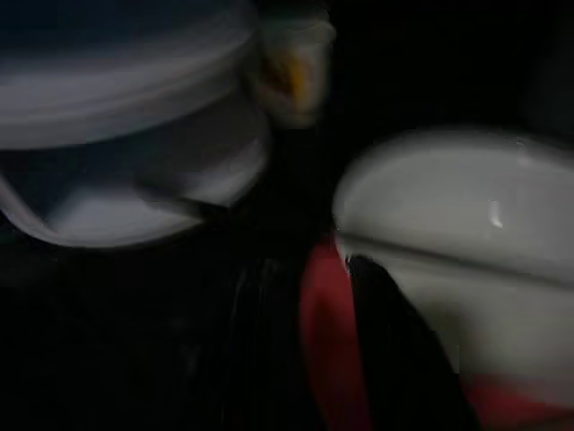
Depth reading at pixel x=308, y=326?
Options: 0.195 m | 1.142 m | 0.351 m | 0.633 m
0.195 m
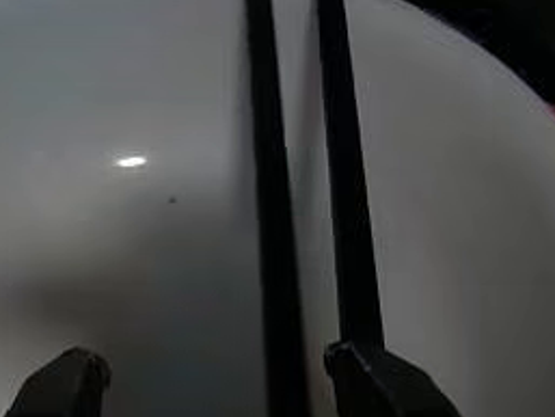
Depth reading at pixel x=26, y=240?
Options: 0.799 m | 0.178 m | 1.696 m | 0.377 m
0.178 m
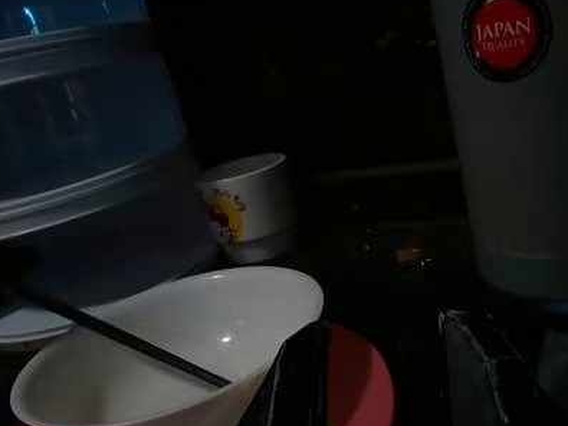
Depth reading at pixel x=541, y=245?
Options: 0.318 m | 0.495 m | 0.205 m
0.318 m
